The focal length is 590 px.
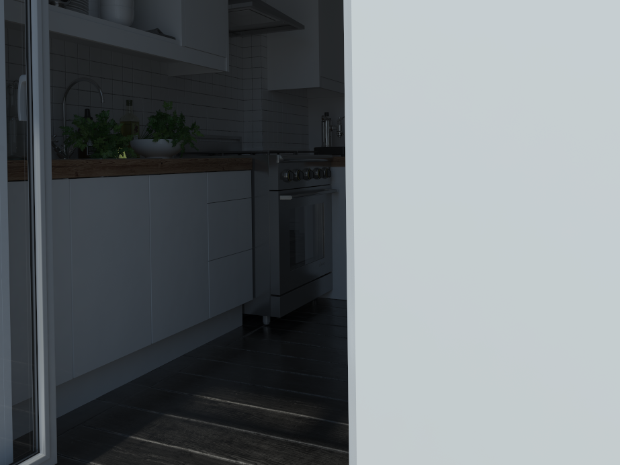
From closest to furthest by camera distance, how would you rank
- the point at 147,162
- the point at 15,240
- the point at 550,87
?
the point at 550,87
the point at 147,162
the point at 15,240

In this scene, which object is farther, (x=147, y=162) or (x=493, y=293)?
(x=147, y=162)

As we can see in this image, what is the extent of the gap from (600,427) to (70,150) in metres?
2.46

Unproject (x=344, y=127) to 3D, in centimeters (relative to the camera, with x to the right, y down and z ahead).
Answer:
(26, -79, 439)

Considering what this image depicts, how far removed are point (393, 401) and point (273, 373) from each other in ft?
6.86

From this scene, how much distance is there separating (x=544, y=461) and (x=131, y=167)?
2.03m

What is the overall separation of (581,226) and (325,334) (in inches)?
105

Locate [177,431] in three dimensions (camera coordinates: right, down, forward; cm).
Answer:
(-43, 63, 199)

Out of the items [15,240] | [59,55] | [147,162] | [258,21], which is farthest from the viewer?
[15,240]

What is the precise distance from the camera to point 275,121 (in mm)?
4024

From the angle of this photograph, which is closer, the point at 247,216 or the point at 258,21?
the point at 247,216

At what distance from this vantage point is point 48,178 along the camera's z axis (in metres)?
1.58

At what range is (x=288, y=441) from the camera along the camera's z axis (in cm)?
191

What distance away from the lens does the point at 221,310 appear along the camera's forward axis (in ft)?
9.39

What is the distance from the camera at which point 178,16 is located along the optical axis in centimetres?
265

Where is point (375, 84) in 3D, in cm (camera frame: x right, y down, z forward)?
(5, -11, 43)

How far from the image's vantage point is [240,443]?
190 cm

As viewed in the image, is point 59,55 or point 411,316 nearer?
point 411,316

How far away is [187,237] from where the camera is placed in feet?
8.47

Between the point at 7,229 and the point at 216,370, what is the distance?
9442mm

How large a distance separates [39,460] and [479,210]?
1.59 meters

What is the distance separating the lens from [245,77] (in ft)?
12.7

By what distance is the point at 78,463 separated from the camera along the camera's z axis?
5.89ft
